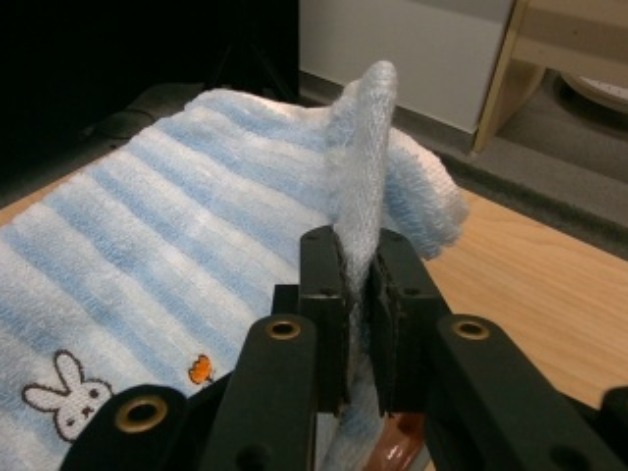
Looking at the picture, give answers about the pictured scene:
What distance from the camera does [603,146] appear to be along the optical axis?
139.8cm

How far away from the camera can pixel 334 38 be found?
1428 millimetres

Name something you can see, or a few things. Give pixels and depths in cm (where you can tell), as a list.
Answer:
- towel [142,236]: 15.5 cm
- tray [399,434]

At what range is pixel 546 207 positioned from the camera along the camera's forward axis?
47.85 inches

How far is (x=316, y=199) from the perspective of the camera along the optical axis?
6.23 inches

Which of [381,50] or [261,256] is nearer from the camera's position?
[261,256]

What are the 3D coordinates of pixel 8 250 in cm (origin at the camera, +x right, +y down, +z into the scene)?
(-9.7, 0.5, 13.4)

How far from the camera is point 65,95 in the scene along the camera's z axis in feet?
3.926

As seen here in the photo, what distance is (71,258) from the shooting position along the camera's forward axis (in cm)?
14.3

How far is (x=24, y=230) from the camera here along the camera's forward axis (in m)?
0.140

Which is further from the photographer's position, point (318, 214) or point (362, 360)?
point (318, 214)

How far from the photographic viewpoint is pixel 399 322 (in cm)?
7.6

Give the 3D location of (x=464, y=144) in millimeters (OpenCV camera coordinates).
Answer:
(488, -296, 1385)

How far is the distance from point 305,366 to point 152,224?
0.383 ft

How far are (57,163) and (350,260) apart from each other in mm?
1473

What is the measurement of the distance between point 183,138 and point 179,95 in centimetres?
135.7

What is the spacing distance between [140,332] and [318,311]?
79mm

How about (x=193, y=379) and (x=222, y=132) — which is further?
(x=222, y=132)
